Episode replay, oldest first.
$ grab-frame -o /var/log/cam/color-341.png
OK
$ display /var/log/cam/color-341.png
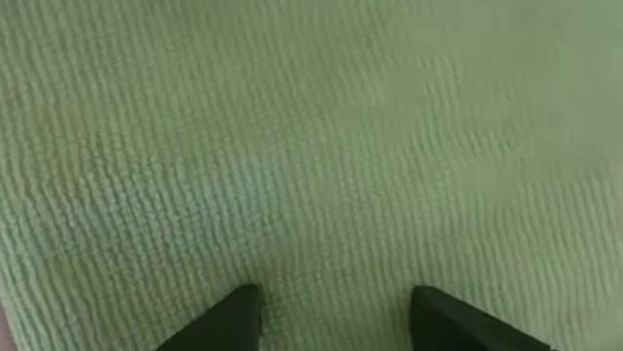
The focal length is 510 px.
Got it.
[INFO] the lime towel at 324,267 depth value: 112 millimetres
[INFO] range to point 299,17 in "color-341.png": 112 millimetres
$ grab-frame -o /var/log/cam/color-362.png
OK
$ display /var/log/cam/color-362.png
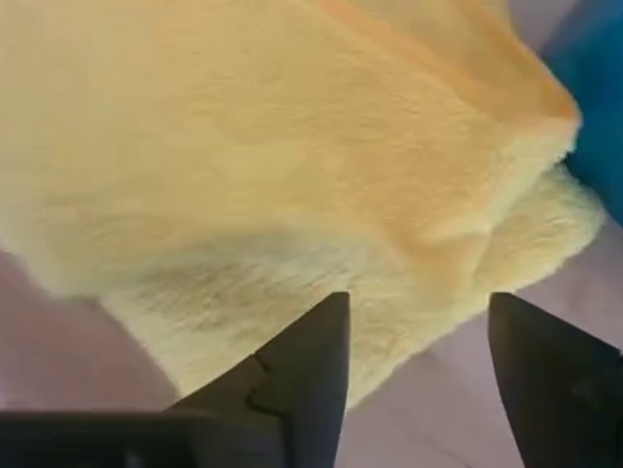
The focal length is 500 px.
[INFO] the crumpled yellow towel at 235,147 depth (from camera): 146 millimetres
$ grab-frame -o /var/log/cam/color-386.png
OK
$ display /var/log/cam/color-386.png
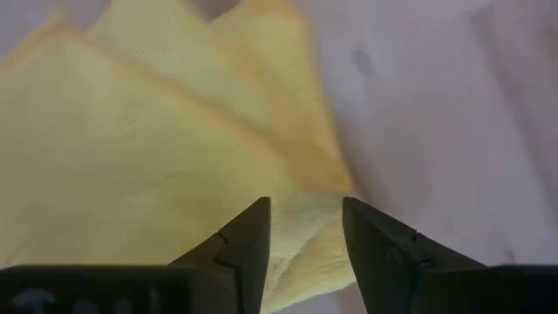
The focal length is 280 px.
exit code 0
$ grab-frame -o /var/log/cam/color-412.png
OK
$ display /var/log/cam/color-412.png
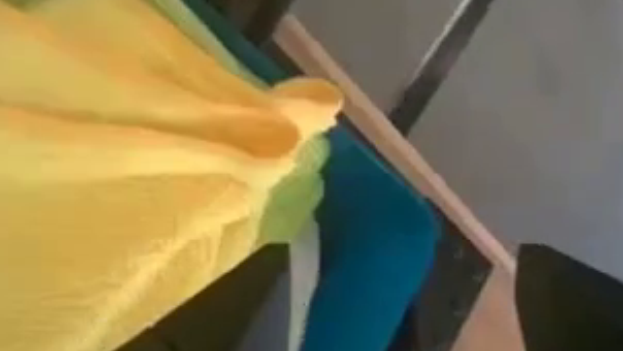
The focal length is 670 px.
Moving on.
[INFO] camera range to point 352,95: 313 millimetres
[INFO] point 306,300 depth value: 280 millimetres
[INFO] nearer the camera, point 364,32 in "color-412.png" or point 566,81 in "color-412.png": point 364,32 in "color-412.png"
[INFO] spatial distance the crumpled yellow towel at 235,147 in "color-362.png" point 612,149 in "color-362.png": 103 millimetres
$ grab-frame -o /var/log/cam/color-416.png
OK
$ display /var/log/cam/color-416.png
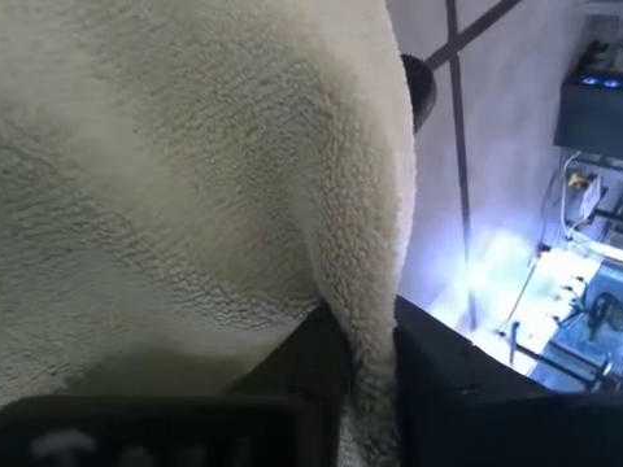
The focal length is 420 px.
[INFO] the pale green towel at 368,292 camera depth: 92 millimetres
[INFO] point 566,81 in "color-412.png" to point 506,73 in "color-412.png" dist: 234 millimetres
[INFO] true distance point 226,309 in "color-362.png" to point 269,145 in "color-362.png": 49 millimetres
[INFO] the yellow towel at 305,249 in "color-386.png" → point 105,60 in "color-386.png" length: 129 millimetres
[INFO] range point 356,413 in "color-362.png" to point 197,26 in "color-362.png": 128 millimetres
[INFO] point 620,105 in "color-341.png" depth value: 122 millimetres
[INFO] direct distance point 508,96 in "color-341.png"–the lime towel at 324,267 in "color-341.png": 56 millimetres
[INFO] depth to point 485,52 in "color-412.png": 1547 millimetres
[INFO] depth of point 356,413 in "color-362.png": 164 millimetres
